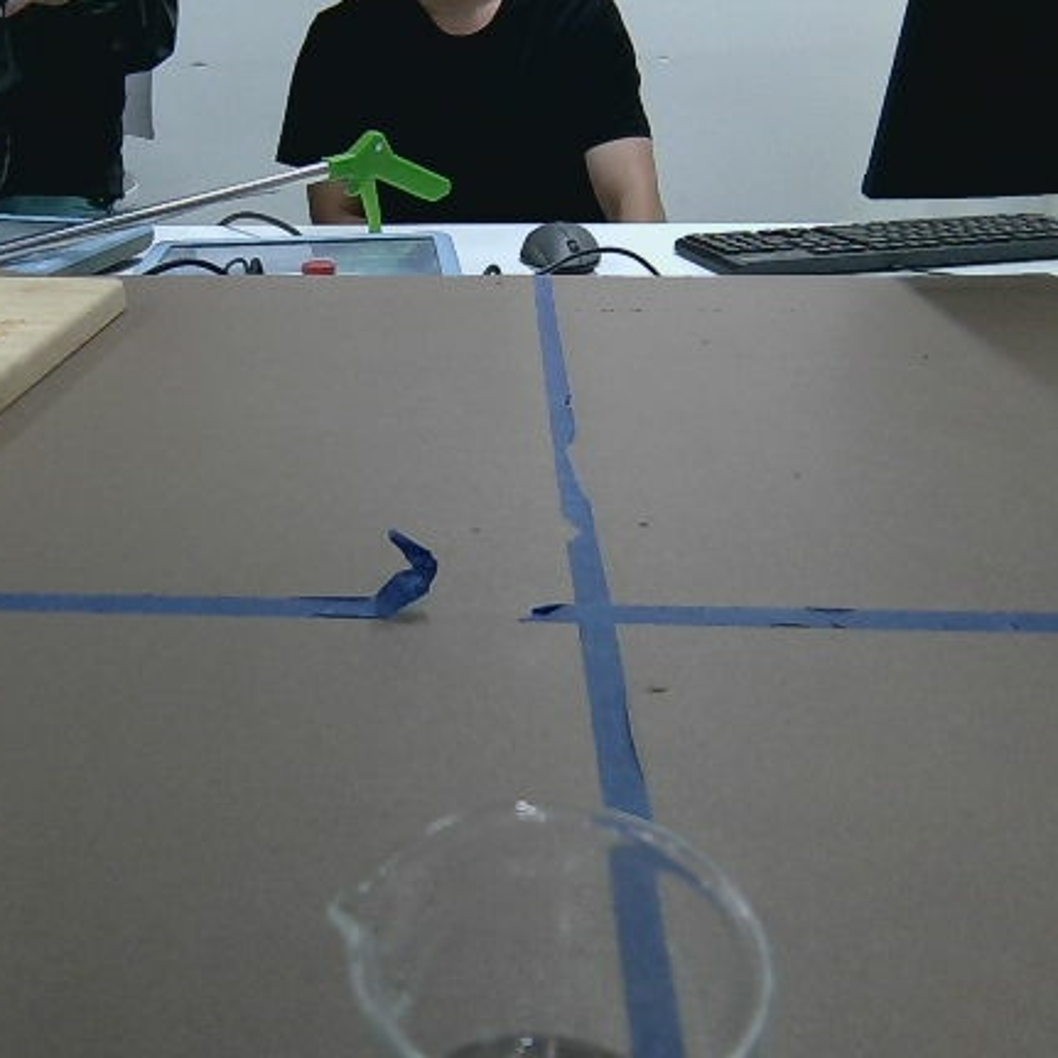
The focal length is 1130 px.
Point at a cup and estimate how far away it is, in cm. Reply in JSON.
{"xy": [531, 929], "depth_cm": 21.6}
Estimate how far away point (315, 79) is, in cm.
157.7
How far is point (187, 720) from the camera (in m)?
0.278
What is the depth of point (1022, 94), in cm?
70.4
